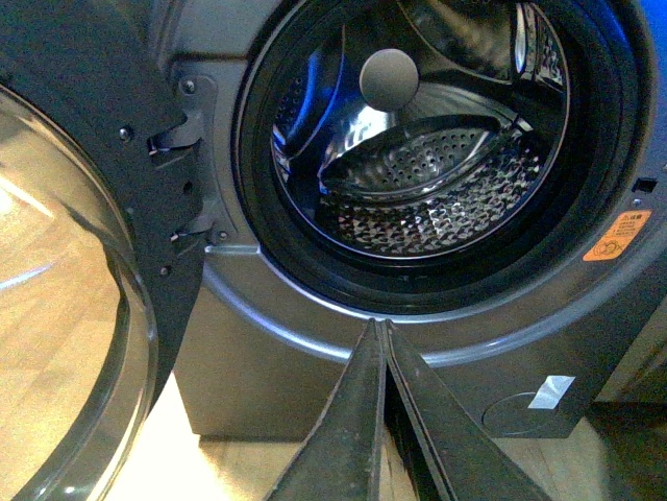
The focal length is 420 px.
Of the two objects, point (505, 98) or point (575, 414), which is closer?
point (575, 414)

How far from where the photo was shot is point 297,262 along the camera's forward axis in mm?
462

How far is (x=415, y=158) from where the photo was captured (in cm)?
83.8

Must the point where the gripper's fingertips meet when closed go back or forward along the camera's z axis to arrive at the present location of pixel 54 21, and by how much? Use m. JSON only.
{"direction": "forward", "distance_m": 0.116}

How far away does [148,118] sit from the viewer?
293 millimetres

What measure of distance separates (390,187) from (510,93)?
0.281m

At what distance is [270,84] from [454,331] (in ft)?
1.150

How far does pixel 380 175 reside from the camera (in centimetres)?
85.4

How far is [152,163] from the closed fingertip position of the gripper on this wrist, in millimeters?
265

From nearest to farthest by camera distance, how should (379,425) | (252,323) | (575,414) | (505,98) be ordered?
1. (379,425)
2. (252,323)
3. (575,414)
4. (505,98)

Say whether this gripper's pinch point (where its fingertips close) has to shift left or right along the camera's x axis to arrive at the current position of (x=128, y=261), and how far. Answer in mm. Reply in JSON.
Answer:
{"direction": "left", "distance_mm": 134}

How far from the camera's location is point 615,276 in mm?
449

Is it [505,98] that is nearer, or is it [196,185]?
[196,185]

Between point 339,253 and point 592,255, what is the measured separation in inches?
11.06

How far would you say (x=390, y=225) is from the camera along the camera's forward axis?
84.1 centimetres

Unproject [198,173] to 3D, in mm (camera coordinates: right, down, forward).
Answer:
(-119, -74, 369)

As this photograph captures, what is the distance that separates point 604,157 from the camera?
1.270ft

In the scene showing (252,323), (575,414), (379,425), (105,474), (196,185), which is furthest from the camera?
(575,414)

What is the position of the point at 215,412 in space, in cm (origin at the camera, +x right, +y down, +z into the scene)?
(-17.2, 22.7, 60.3)

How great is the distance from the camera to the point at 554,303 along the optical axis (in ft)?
1.572

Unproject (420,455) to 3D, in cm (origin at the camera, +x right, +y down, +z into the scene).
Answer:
(1.4, 3.1, 6.6)

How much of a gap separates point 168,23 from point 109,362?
25.9cm

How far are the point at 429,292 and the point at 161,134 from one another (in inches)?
13.42

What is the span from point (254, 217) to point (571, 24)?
31.6cm

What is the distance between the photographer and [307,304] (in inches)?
19.04

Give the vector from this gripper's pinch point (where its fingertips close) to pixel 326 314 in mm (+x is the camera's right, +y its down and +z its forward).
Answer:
(-18, 50, 391)
